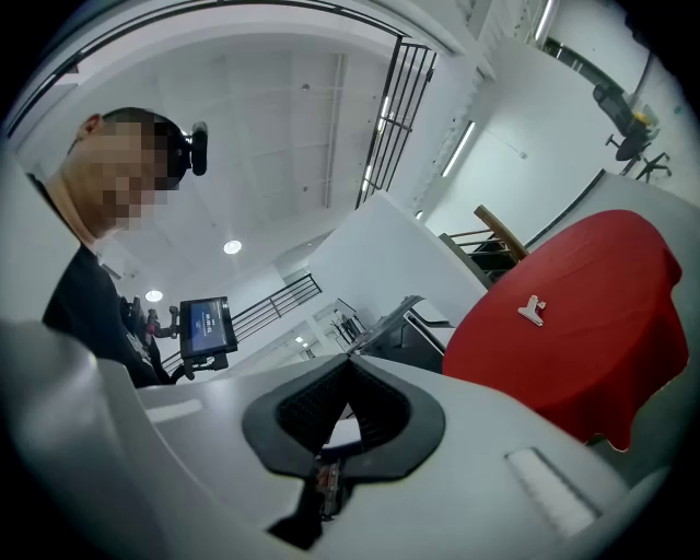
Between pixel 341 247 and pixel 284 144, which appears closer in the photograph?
pixel 341 247

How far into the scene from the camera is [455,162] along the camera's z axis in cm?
277.6

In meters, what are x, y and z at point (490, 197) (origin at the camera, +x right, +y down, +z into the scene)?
(2.807, -1.554, 2.587)

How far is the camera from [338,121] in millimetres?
3981

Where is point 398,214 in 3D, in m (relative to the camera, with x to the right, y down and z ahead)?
(0.451, -0.570, 1.507)

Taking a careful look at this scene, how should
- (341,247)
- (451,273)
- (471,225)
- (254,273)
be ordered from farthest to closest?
1. (254,273)
2. (471,225)
3. (341,247)
4. (451,273)

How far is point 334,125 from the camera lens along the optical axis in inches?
158.61

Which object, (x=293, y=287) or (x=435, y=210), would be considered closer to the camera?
(x=435, y=210)

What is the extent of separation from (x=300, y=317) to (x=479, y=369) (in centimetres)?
495.9

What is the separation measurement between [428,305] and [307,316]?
4.227 m

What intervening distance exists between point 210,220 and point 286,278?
326.4 cm

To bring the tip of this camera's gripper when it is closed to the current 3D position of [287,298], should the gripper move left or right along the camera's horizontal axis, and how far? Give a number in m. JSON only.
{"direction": "left", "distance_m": 2.128}

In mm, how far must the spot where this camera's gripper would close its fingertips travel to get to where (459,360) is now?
773

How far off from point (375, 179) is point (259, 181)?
347.5cm

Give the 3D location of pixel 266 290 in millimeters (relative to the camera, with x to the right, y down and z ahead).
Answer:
(-2915, 553, 5275)

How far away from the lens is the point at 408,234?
152.2 centimetres

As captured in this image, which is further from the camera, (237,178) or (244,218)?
(244,218)

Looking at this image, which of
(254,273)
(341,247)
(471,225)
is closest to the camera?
(341,247)

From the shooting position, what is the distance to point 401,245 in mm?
1654

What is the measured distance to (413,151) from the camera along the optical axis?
2401 mm

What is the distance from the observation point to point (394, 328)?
1.160m

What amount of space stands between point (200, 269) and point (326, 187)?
5.535 m

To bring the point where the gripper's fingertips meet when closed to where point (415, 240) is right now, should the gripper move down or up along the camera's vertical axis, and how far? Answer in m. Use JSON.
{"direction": "up", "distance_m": 0.376}

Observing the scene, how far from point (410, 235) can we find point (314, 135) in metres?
4.966

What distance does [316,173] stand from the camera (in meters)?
5.285

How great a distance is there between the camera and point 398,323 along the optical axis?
118.2 centimetres

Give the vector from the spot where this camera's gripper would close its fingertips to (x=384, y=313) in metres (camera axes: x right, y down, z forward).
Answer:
(0.526, 0.567, 2.446)
